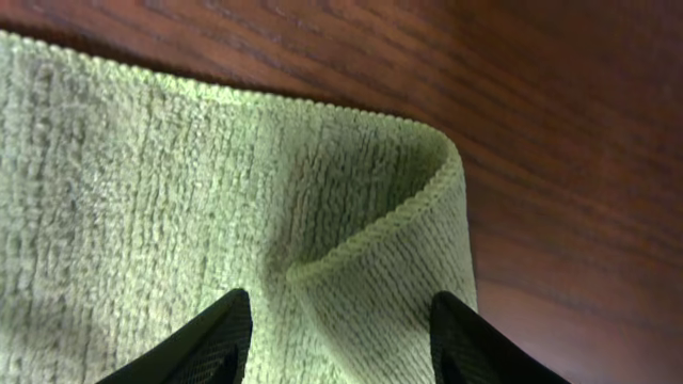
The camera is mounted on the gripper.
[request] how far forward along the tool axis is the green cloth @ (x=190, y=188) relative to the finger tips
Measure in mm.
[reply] Around 22 millimeters to go.
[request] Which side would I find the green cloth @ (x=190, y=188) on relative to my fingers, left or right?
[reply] Should be left.
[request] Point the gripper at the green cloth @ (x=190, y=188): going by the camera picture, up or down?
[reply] It has to go up to point at the green cloth @ (x=190, y=188).
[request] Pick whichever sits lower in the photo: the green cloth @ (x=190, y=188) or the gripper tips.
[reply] The gripper tips are lower in the photo.
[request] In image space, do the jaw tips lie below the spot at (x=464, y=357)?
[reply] No.
